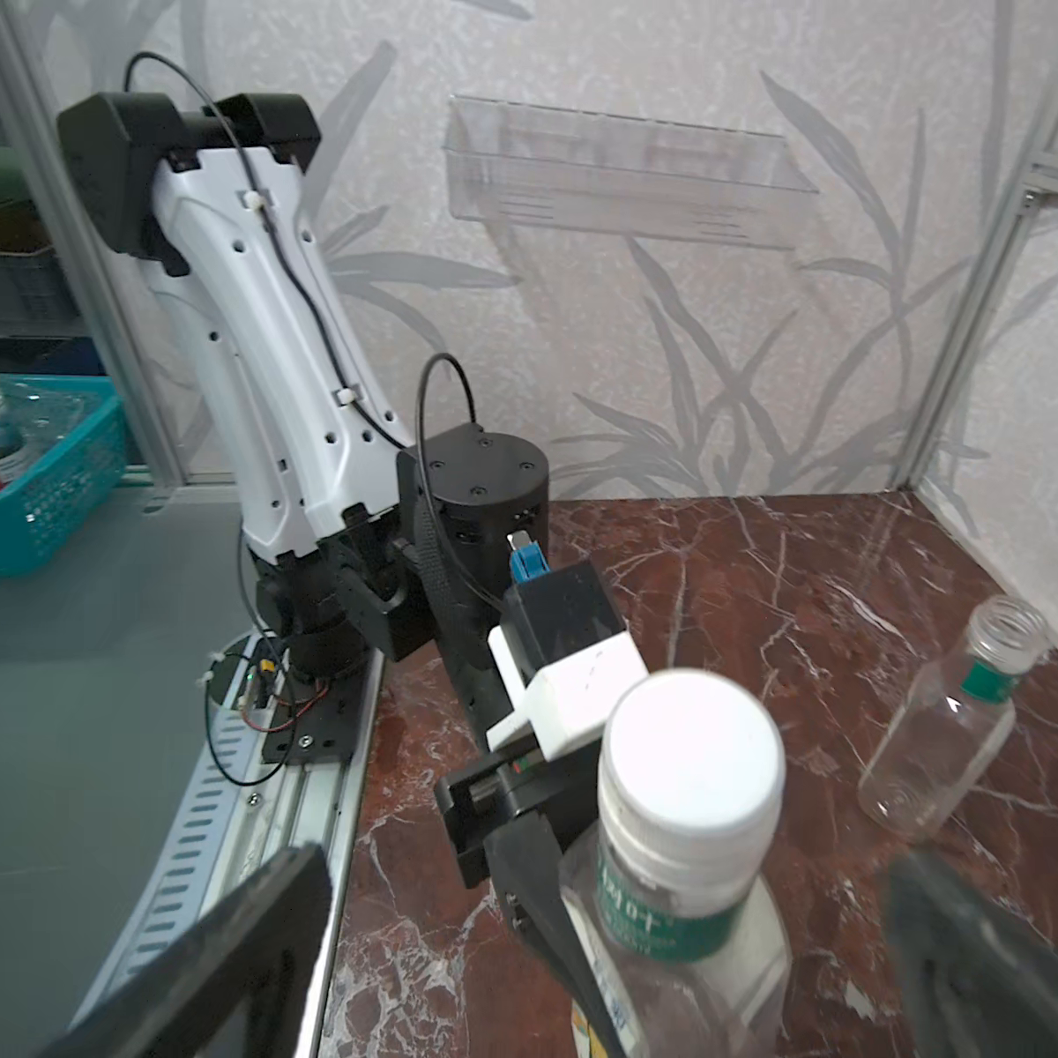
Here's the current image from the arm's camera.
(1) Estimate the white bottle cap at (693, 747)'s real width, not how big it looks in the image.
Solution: 3.7 centimetres
